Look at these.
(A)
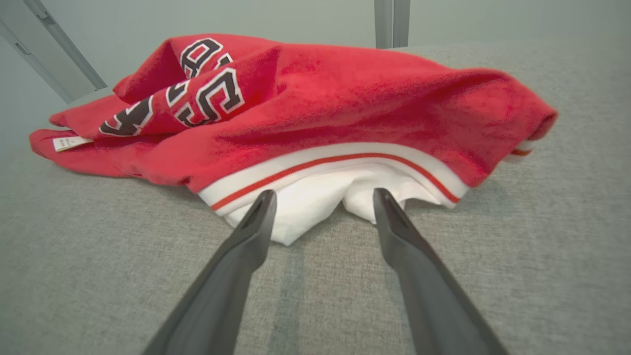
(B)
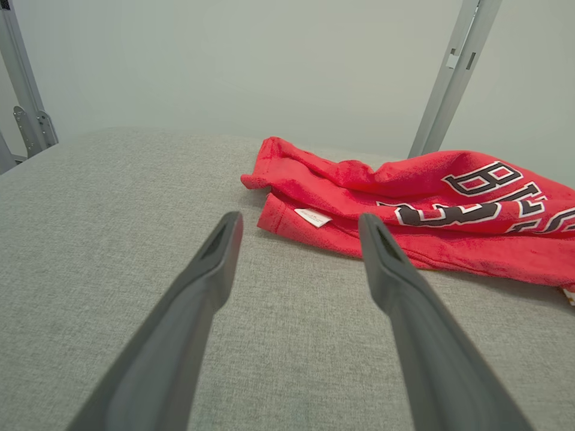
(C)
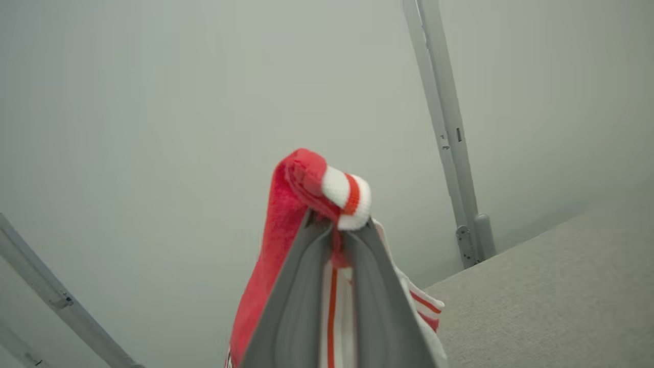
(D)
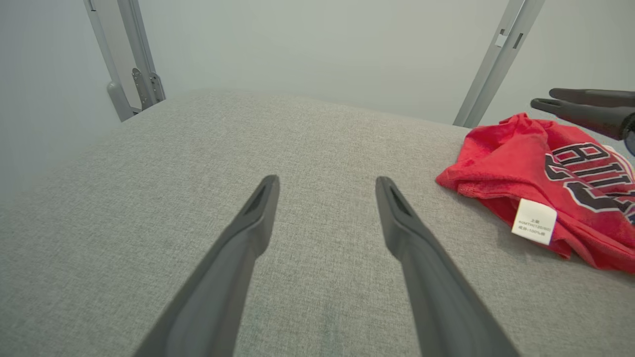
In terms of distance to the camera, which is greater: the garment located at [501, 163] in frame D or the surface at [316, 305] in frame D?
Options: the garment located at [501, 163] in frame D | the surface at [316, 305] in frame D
the garment located at [501, 163] in frame D
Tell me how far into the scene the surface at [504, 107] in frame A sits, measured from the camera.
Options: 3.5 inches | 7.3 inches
3.5 inches
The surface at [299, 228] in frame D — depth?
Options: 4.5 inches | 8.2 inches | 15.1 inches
8.2 inches
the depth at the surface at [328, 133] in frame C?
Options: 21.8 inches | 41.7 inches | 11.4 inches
21.8 inches
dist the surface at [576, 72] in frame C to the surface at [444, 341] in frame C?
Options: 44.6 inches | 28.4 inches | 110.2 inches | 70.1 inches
28.4 inches
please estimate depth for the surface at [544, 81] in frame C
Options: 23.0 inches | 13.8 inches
23.0 inches
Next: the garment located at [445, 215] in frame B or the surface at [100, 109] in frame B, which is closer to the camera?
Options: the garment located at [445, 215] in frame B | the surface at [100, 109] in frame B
the garment located at [445, 215] in frame B
